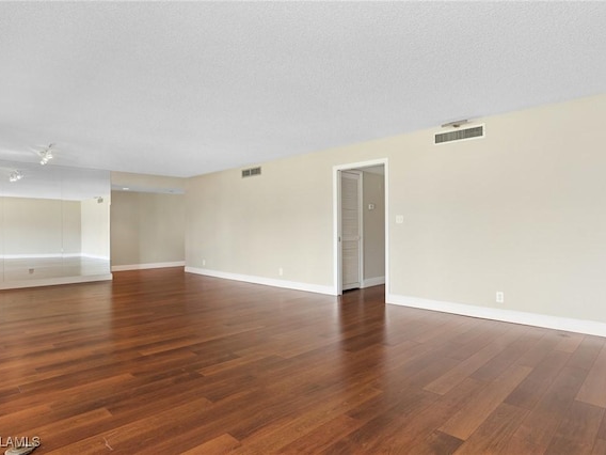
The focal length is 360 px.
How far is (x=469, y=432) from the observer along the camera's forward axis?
1.98 meters

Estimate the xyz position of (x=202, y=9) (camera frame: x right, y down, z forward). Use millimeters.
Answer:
(-628, -1360, 2240)

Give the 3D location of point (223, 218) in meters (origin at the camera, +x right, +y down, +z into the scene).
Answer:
(-1.87, -0.21, 8.46)

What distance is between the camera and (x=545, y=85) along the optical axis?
3.43 metres

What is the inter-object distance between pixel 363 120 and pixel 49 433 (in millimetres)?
4175

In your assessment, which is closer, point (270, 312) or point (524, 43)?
point (524, 43)

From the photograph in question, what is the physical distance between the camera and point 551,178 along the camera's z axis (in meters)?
3.94

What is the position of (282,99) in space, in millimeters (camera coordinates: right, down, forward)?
(-223, -1370, 3848)

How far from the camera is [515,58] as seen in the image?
2877 mm

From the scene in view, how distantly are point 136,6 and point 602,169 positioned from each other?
173 inches

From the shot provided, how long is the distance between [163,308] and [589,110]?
581cm

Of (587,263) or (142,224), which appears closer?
(587,263)

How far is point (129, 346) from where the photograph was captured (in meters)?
3.50

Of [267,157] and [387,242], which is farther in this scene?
[267,157]

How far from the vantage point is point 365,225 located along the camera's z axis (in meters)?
7.08

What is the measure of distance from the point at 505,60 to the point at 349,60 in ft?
4.20

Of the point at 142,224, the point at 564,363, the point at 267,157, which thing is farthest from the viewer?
the point at 142,224

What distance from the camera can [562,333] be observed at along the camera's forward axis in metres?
3.77

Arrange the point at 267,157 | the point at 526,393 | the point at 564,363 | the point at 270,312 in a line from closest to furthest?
the point at 526,393, the point at 564,363, the point at 270,312, the point at 267,157

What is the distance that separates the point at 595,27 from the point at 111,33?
335 centimetres

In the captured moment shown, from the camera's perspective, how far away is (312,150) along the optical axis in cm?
627

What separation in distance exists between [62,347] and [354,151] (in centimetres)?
462

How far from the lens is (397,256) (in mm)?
5307
